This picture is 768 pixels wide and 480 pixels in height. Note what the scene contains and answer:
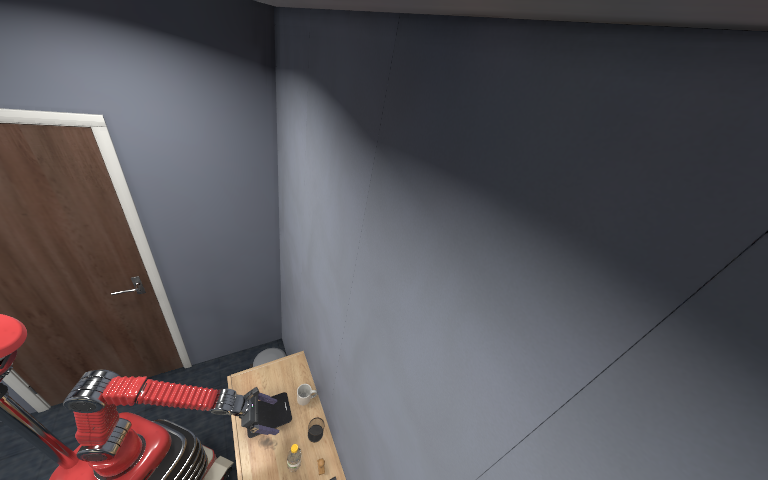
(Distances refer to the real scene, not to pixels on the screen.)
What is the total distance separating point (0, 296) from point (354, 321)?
78.44 inches

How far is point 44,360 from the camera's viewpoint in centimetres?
177.0

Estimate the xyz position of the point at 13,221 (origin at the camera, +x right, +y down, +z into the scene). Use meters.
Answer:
(-1.768, -0.088, 1.318)

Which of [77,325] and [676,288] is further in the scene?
[77,325]

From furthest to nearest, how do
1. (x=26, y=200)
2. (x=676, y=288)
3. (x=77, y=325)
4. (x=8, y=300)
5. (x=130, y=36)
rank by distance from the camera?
(x=77, y=325) → (x=8, y=300) → (x=26, y=200) → (x=130, y=36) → (x=676, y=288)

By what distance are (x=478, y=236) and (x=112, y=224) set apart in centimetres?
196.4

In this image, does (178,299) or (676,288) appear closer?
(676,288)

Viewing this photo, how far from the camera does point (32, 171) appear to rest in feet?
4.106

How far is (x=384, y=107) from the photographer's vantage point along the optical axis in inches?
24.54

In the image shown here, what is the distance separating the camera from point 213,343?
7.780ft

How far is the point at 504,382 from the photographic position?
43.7 centimetres

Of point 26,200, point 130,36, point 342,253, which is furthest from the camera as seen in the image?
point 26,200

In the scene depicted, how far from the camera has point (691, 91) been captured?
229 millimetres

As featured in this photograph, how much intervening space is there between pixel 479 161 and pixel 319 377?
60.46 inches

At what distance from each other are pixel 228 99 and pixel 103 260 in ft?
3.896

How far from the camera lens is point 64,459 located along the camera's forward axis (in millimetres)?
1138

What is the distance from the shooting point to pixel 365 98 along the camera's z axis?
691 mm

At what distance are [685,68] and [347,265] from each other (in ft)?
2.778

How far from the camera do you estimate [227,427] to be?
2087mm

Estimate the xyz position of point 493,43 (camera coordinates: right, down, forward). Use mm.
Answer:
(149, -267, 375)

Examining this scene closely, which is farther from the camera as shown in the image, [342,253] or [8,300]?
[8,300]

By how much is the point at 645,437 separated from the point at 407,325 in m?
0.435

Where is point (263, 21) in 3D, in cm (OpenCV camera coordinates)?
(-58.0, -105.1, 132.9)
